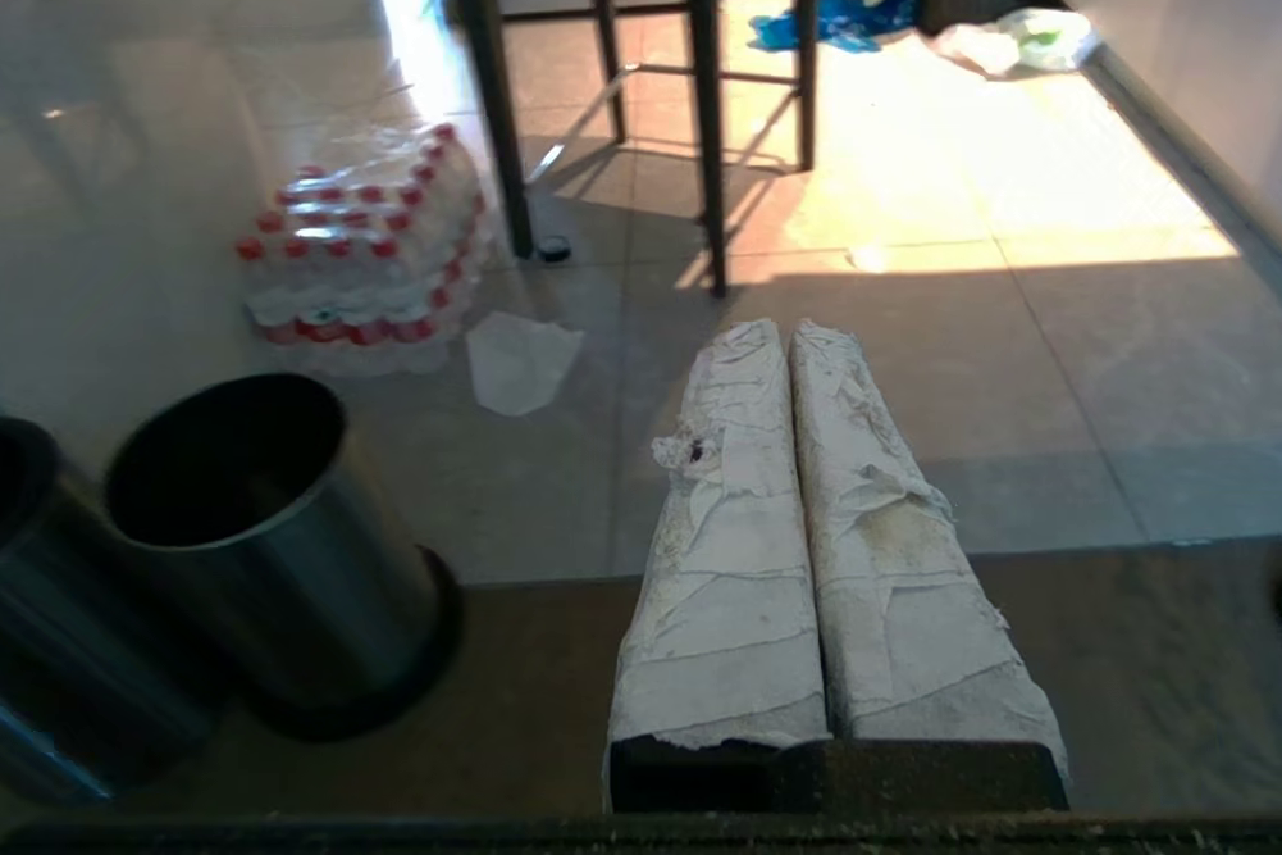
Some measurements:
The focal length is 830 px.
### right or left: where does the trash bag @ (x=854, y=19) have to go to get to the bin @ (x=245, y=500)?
left

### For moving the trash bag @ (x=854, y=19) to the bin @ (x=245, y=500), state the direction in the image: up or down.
down

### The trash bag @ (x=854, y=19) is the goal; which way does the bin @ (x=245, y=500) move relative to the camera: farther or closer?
farther

